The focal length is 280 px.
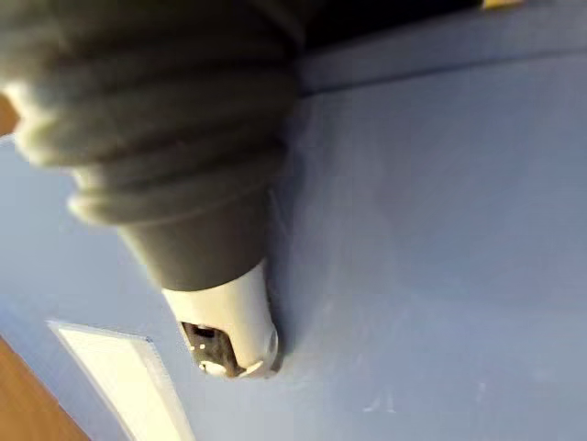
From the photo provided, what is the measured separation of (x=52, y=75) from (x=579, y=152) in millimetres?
127

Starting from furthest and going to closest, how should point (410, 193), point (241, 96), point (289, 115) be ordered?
point (410, 193)
point (289, 115)
point (241, 96)

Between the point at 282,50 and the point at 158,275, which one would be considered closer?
the point at 282,50

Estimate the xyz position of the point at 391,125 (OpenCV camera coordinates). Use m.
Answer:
(0.030, -0.030, 0.077)

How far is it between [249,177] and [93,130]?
3.9cm

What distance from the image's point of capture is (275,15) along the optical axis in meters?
0.065

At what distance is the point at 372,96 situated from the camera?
7.5cm

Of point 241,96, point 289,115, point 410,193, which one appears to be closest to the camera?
point 241,96

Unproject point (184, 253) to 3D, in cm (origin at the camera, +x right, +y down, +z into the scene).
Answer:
(-3.1, 0.7, 8.5)

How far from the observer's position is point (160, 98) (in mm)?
60

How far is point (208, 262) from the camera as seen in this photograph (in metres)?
0.089

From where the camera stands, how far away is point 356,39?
7.1cm

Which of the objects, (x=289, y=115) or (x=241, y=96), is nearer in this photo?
(x=241, y=96)

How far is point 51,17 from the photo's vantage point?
0.174ft

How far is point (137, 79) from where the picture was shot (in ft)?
0.194

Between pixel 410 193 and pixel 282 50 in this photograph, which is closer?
pixel 282 50

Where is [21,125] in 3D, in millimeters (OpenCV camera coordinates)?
(-70, -28, 72)

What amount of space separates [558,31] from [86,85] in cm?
10.4

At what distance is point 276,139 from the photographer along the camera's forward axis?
0.083 m

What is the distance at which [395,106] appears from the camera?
0.245 ft

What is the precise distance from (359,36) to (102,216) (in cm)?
8.4

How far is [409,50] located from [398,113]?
0.015 m
